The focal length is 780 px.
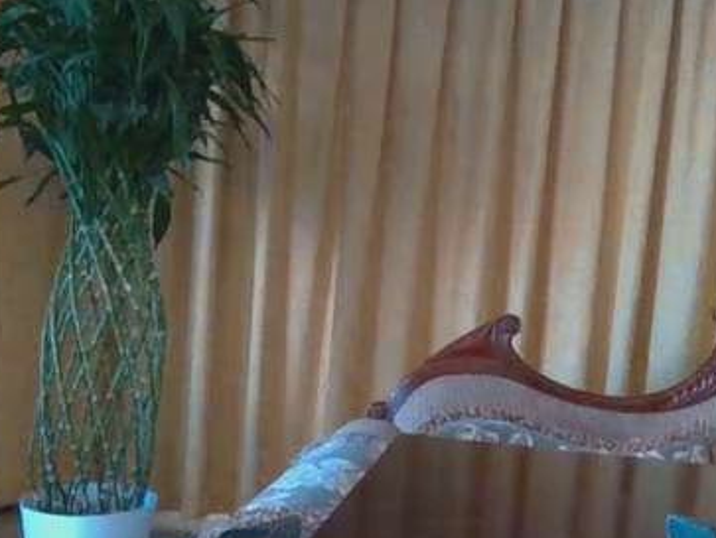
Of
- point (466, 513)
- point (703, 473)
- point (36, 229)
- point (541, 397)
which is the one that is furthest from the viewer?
point (36, 229)

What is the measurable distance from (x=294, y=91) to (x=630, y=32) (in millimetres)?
1092

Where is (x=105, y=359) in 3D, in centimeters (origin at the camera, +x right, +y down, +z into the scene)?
(-65.1, 24.0, 209.3)

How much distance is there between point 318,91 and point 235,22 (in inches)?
13.46

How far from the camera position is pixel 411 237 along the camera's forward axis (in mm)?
2580

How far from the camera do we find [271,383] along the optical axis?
2655mm

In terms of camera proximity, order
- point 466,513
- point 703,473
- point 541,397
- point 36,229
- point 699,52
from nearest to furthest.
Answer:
point 466,513 < point 703,473 < point 541,397 < point 699,52 < point 36,229

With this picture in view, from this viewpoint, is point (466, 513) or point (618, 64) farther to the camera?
point (618, 64)

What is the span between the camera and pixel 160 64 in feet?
6.472

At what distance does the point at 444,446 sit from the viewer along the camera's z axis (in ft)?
2.669

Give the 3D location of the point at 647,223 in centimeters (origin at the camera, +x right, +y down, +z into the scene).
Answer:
(92.4, -14.7, 242.3)

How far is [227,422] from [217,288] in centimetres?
45.5

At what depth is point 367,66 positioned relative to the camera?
261.6cm

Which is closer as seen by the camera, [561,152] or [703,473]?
[703,473]

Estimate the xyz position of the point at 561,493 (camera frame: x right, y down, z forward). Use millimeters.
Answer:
(181, 200, 664)

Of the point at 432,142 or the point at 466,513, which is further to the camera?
the point at 432,142

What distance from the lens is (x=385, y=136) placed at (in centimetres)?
260.1

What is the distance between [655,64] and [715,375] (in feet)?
3.492

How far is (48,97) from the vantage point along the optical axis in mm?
1956

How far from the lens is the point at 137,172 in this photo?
2.031 meters

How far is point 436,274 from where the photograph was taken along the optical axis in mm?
2565

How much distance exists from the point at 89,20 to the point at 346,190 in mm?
964

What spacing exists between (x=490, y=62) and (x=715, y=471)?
78.00 inches
